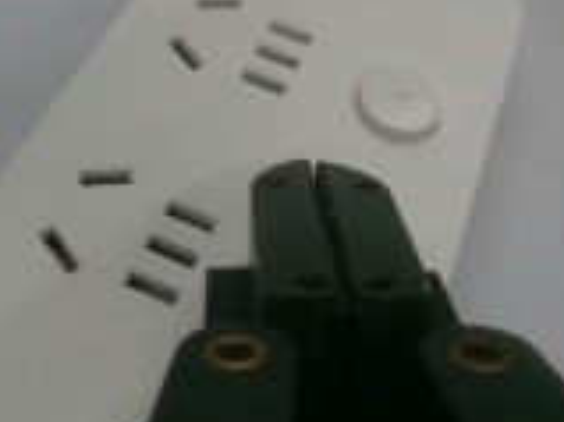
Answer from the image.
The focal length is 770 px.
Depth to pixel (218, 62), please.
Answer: 12.9 centimetres
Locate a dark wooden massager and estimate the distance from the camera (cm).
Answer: I can't answer that: there isn't a dark wooden massager in the photo.
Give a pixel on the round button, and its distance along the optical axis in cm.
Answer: (399, 101), 12.8 centimetres
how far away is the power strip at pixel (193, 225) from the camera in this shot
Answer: 11.4 centimetres
